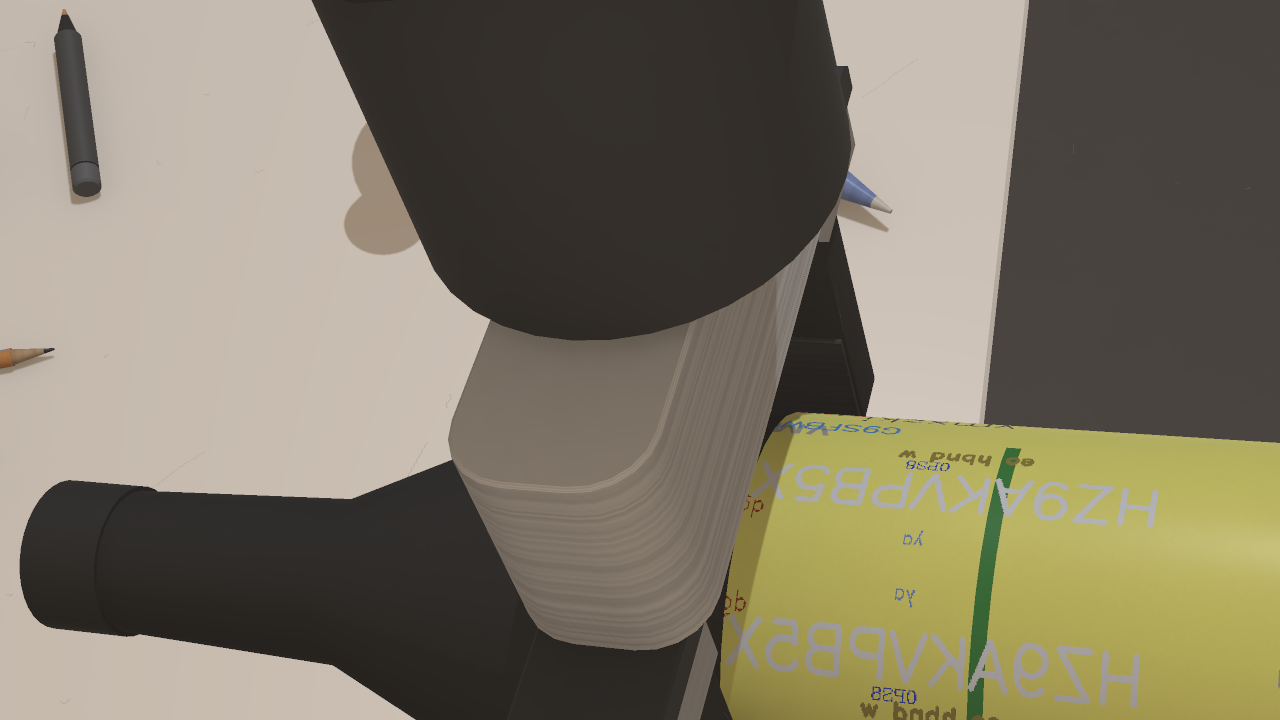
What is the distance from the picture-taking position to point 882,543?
33.6 cm

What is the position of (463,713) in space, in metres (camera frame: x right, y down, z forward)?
(-0.031, 0.061, 0.367)

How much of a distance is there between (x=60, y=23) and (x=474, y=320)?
25.2cm

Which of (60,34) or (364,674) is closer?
(364,674)

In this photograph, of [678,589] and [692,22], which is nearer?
[692,22]

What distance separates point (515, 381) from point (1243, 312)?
1.508 meters

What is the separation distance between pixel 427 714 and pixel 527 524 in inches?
4.67

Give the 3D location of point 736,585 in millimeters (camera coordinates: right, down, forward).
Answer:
(16, 36, 341)

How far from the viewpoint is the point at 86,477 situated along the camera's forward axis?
828mm

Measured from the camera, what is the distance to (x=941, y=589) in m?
0.330

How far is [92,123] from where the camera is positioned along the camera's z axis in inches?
36.31

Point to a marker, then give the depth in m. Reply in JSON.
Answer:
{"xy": [77, 109], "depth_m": 0.920}

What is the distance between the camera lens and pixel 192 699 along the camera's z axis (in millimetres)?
774

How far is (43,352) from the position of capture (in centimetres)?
85.7

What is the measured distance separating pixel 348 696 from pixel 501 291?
0.529 m

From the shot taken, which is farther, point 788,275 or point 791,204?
point 788,275

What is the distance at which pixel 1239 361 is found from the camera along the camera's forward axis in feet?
5.477

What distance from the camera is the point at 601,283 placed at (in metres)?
0.263
